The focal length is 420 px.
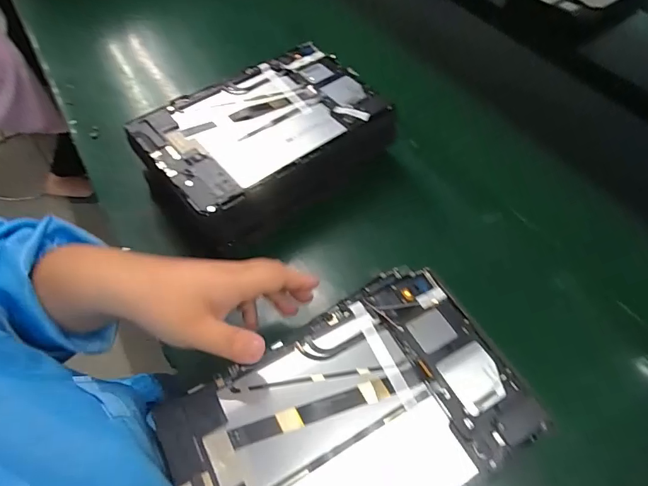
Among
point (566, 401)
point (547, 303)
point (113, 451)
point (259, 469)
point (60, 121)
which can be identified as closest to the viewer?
point (113, 451)

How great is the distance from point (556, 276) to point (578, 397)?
0.120 m

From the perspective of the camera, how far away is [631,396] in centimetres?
36.2

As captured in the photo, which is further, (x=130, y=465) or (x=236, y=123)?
(x=236, y=123)

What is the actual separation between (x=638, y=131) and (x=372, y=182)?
1.398 feet

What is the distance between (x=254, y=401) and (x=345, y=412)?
6.5cm

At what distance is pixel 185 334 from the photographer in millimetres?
273

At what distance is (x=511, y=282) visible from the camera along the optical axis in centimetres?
45.7

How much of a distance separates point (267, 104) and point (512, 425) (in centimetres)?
37.2

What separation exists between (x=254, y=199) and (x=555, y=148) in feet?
1.521

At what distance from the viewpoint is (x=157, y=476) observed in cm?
25.8

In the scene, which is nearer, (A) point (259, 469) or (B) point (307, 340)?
(A) point (259, 469)

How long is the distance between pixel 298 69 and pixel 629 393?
45.7 centimetres

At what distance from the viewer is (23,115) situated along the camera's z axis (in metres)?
1.136

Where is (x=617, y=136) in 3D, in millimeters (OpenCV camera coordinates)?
(422, -153, 606)

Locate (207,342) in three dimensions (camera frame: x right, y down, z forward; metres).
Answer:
(-0.076, 0.065, 0.273)

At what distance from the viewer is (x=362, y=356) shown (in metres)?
0.318

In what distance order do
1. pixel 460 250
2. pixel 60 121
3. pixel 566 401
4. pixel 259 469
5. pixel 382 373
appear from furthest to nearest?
pixel 60 121 → pixel 460 250 → pixel 566 401 → pixel 382 373 → pixel 259 469

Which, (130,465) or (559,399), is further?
(559,399)

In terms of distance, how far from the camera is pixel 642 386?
36.3 centimetres

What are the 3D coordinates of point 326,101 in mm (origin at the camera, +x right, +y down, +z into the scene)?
(3, -151, 449)

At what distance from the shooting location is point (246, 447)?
28.0 centimetres

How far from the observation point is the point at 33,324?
287mm
